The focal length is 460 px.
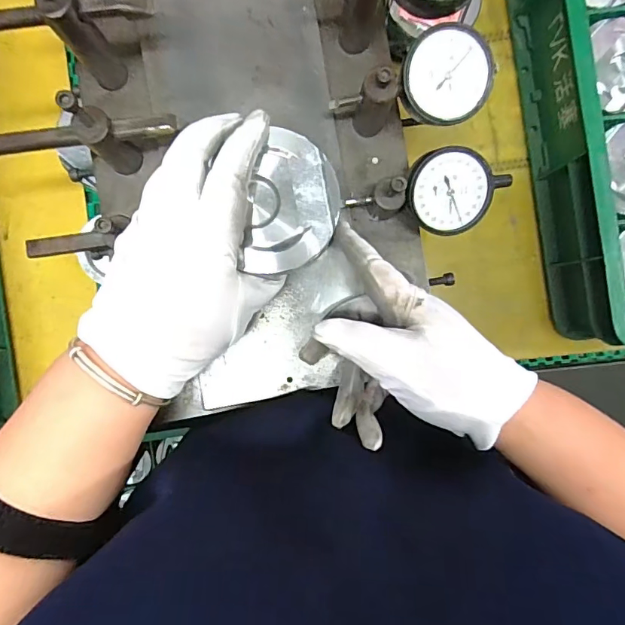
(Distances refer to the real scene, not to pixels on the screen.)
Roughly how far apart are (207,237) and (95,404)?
10.4 centimetres

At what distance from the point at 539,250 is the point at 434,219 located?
231 mm

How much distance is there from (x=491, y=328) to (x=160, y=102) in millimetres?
382

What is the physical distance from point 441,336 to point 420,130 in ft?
1.046

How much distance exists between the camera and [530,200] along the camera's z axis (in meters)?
0.476

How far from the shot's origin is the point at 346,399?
0.284 m

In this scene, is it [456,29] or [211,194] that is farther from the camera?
[456,29]

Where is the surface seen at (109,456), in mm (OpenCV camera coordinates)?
(-107, 76, 241)

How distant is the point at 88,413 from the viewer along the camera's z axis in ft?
0.772

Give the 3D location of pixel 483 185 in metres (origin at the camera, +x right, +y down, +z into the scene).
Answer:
(0.111, -0.082, 0.297)

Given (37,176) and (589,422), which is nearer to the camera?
(589,422)

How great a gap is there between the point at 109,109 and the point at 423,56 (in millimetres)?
214

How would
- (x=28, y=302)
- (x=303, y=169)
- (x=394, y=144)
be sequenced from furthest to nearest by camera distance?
(x=28, y=302) > (x=394, y=144) > (x=303, y=169)

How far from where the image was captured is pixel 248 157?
241 mm

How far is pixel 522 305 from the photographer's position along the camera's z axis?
484mm

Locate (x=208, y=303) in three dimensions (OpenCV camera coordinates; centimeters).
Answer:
(-5.4, -0.5, 24.1)

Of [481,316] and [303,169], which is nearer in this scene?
[303,169]

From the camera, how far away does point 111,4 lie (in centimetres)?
25.4

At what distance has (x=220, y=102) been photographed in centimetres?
31.4

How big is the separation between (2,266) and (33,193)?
79 mm

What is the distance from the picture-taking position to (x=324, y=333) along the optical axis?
25.8 cm

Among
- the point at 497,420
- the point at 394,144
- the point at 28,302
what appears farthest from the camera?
the point at 28,302

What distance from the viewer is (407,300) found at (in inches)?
10.27
